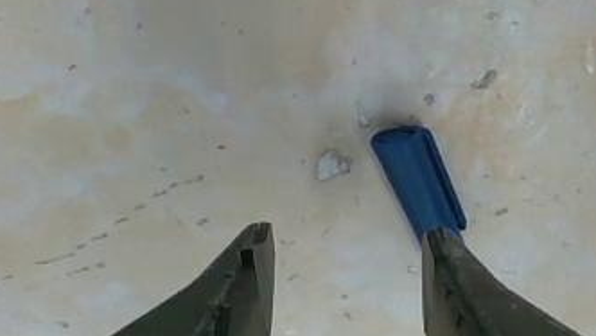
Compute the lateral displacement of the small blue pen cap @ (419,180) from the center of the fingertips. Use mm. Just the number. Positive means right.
17
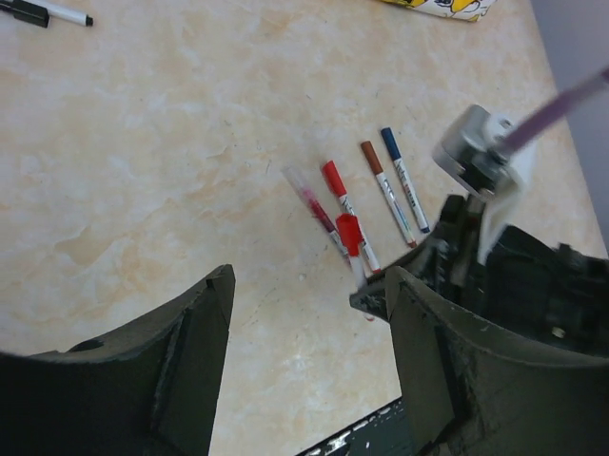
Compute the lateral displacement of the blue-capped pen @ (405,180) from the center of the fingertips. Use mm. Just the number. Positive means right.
116
